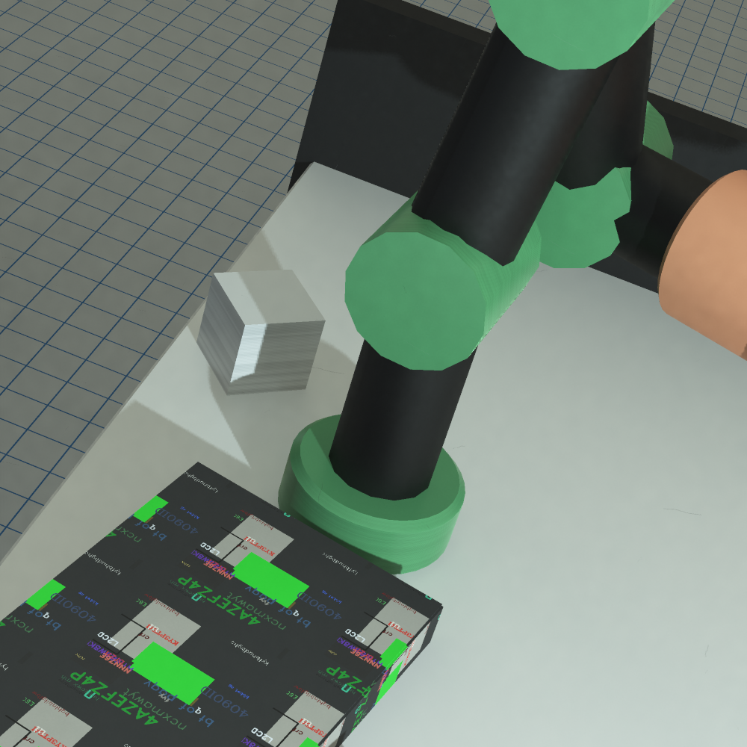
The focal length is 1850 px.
* **distance from camera to the spot at (341,533):** 86.4 cm
* **line length the block at (260,332) to the spot at (395,232):** 17.8 cm
* **the spot at (665,741) z-depth:** 84.0 cm
* **depth order the spot at (267,97) vs the block at (260,332) - farther:** The spot at (267,97)
